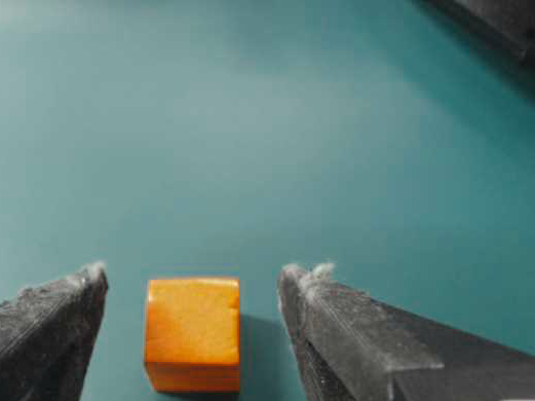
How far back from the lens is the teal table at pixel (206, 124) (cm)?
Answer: 22.7 centimeters
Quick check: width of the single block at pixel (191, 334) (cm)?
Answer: 2.3 centimeters
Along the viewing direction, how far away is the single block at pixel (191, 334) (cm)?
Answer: 15.9 centimeters
